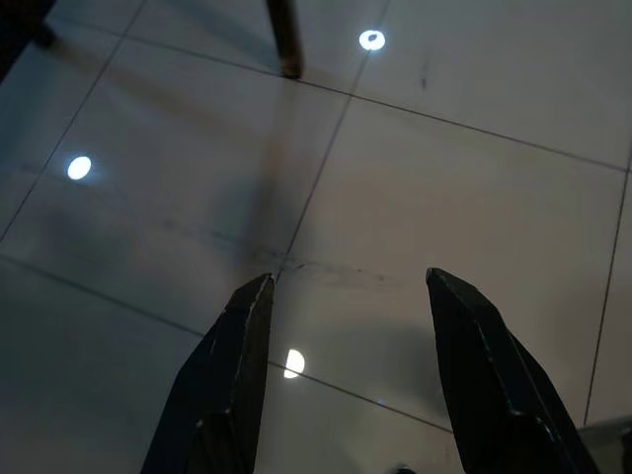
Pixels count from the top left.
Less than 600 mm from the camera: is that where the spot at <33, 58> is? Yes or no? No
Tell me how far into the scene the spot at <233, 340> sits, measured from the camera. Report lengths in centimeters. 8.2 cm
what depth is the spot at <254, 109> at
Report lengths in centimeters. 83.7 cm
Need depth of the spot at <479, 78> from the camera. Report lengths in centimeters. 83.0 cm
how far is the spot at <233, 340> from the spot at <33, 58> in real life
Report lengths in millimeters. 1159 mm
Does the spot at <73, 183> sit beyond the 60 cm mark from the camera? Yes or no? Yes
